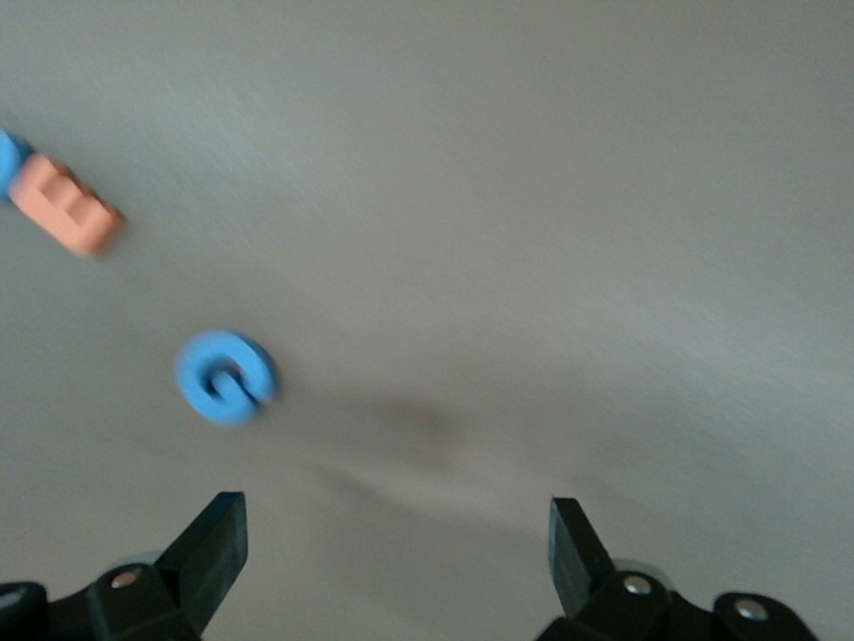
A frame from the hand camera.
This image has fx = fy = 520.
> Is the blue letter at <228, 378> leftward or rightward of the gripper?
Left.
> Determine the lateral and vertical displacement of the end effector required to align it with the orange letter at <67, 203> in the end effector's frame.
Left 11.9 cm; up 10.4 cm.
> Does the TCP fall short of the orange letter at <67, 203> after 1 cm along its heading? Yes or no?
Yes.
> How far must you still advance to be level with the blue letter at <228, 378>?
Approximately 3.1 cm.
